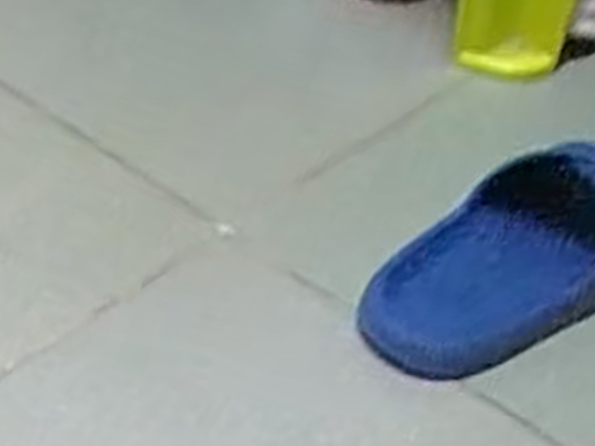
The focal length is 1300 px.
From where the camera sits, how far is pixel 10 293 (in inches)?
30.59

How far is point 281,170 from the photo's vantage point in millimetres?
978

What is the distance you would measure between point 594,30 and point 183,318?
0.461 meters

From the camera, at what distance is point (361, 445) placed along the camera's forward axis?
705mm

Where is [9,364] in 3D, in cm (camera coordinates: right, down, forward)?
(-16.3, 8.0, 72.1)

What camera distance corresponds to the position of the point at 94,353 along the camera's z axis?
732 millimetres

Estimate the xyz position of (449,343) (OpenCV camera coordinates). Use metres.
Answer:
(0.088, 0.071, 0.763)

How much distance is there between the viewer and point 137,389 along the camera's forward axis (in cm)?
71.4

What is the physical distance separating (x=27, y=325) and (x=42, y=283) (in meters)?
0.042

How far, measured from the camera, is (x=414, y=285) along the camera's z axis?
30.80 inches

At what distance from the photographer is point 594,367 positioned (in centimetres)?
76.3

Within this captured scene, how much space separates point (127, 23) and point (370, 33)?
25.0 cm

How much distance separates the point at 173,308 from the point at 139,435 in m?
0.099

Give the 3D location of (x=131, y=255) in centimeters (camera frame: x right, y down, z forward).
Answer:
(-10.3, 2.0, 79.5)

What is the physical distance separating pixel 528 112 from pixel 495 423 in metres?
0.338

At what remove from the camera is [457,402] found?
73.8 centimetres

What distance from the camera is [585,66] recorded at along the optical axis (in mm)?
1038
